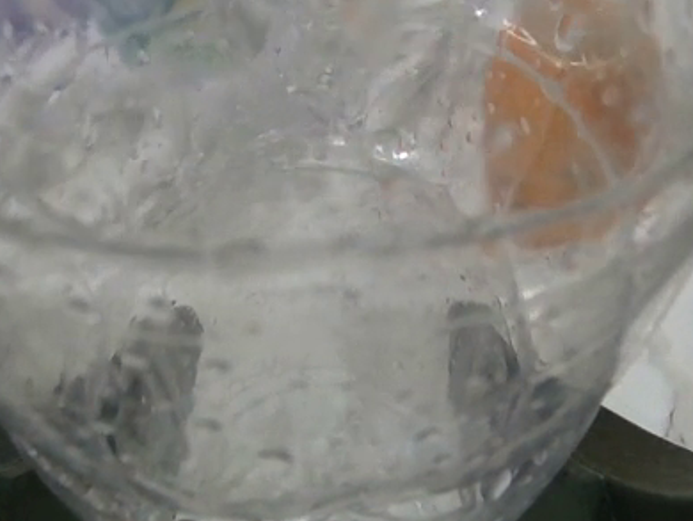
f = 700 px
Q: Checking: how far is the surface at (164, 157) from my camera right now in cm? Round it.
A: I'd estimate 37 cm.
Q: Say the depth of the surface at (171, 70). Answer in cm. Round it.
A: Close to 38 cm.
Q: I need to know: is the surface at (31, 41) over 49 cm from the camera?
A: No.
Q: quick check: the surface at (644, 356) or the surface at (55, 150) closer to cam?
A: Going with the surface at (644, 356).
